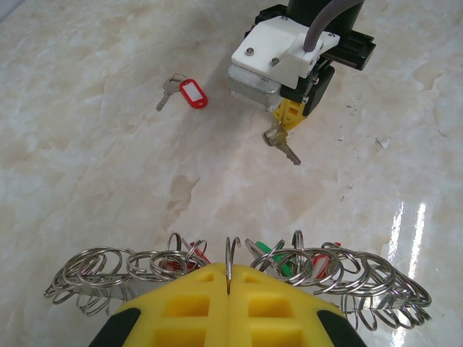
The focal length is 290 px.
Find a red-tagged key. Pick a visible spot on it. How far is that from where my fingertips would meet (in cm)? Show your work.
Where the fingertips would meet: at (229, 279), depth ≈ 9.4 cm
Red-tagged key: at (190, 90), depth ≈ 34.9 cm
Forward = object depth − fingertip depth = 34.9 − 9.4 = 25.5 cm
Right of the fingertips ≈ -4.5 cm
Down from the fingertips ≈ -14.0 cm
Straight-line distance = √(forward² + right² + down²) = √(25.5² + (-4.5)² + (-14.0)²) = 29.4 cm
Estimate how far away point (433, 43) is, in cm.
34.6
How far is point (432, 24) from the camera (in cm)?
36.1
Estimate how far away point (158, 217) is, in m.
0.284
